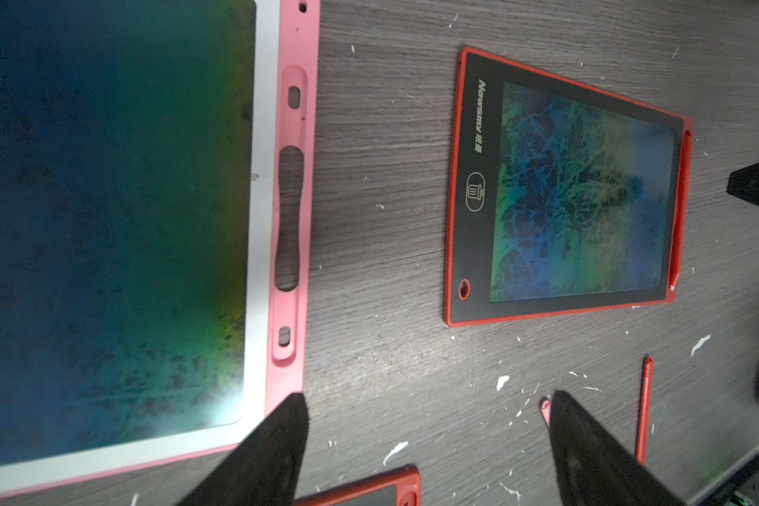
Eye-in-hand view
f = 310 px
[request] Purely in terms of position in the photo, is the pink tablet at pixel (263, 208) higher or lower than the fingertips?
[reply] higher
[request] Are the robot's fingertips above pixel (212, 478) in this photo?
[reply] yes
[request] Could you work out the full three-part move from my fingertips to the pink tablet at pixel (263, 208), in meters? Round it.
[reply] 0.07 left, then 0.04 up, then 0.06 forward
